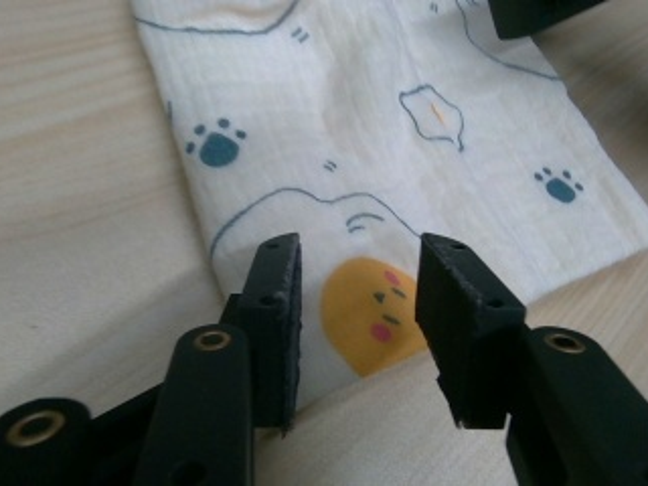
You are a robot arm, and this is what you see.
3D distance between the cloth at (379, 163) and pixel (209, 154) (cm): 5.1
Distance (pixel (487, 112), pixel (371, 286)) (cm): 8.9
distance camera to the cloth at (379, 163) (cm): 13.7
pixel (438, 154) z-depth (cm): 14.6
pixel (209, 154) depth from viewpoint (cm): 12.3
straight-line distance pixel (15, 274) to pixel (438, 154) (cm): 12.5
